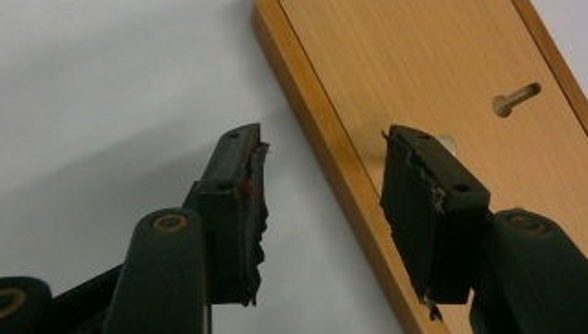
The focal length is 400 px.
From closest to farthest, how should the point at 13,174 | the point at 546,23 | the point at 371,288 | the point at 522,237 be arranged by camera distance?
the point at 522,237, the point at 13,174, the point at 371,288, the point at 546,23

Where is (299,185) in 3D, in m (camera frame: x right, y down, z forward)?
(0.002, 0.007, 0.168)

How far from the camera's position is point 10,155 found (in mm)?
145

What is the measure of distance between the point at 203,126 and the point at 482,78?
0.125 m

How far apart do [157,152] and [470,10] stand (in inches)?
6.07

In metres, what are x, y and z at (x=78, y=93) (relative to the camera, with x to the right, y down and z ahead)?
(-0.085, -0.029, 0.153)

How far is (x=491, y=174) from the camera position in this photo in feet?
0.570

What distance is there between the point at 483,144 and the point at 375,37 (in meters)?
0.066

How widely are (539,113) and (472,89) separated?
3.5 cm

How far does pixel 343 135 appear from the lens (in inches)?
6.30

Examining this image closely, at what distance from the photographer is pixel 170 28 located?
0.540ft

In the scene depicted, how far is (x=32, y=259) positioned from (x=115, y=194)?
0.035 meters

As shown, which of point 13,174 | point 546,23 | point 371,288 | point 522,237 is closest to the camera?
point 522,237

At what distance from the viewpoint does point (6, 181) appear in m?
0.144

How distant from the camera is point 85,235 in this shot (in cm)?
14.7

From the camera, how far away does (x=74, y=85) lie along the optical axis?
0.153 metres

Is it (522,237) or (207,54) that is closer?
(522,237)

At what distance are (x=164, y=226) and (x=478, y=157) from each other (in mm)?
145

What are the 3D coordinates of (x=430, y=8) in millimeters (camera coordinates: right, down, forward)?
(62, -72, 178)

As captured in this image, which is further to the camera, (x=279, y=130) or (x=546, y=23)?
(x=546, y=23)

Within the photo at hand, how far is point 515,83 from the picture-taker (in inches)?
7.18

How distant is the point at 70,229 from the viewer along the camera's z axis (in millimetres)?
146

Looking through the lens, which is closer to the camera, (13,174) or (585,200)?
(13,174)
